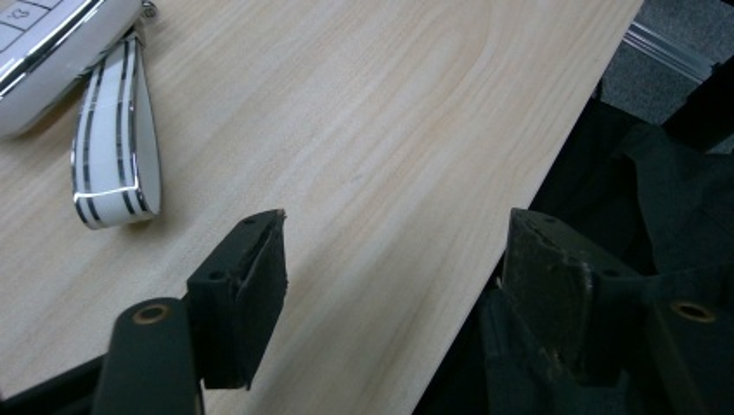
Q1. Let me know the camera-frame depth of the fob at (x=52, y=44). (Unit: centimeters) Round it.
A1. It's about 11 cm away.

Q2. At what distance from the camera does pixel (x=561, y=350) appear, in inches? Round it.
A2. Maybe 3 in.

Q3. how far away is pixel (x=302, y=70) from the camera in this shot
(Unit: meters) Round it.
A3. It's 0.15 m away.

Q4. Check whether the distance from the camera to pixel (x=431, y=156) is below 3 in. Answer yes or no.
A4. no

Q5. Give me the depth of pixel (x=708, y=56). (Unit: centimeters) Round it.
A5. The depth is 118 cm.

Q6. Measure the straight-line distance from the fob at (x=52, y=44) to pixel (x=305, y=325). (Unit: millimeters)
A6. About 116 mm apart.

